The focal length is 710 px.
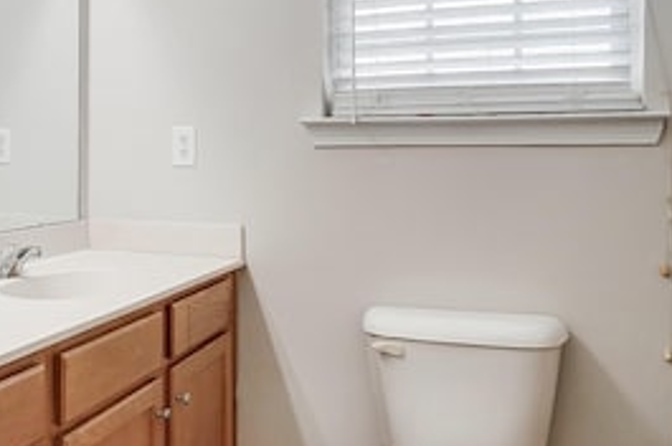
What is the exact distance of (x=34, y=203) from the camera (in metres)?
1.93

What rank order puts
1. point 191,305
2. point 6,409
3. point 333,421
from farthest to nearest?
point 333,421
point 191,305
point 6,409

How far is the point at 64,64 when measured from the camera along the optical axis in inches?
80.6

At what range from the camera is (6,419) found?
3.55 feet

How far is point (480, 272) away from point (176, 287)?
790 millimetres

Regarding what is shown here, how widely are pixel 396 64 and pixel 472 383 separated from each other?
84 centimetres

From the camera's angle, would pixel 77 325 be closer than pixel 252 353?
Yes

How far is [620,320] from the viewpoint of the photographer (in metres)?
1.93

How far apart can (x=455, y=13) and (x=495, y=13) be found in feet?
0.32

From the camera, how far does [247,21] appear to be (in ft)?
6.63

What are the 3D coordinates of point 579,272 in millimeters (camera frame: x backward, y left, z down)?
(-1930, -562, 113)

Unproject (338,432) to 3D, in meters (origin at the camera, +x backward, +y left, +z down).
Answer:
(-2.09, 0.01, 0.58)

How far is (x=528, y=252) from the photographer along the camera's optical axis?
1.94 meters

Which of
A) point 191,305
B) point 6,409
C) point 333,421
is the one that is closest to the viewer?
point 6,409

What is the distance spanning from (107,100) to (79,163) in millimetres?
222

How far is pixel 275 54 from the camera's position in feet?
6.60

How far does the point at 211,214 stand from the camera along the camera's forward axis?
2.09m

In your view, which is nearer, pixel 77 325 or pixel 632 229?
pixel 77 325

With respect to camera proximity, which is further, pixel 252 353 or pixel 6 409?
pixel 252 353

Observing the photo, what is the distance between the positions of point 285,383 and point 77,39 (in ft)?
4.01

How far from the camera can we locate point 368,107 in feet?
6.57

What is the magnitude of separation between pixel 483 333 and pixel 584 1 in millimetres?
849

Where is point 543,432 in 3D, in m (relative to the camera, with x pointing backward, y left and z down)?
(-1.85, -0.45, 0.48)
